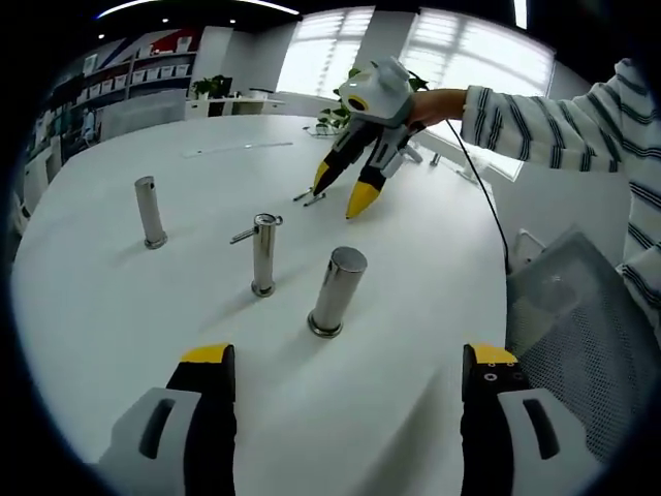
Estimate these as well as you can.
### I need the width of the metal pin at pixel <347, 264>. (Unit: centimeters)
~2 cm

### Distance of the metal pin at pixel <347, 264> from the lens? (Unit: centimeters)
~11 cm

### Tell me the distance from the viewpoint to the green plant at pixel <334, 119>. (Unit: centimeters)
~68 cm

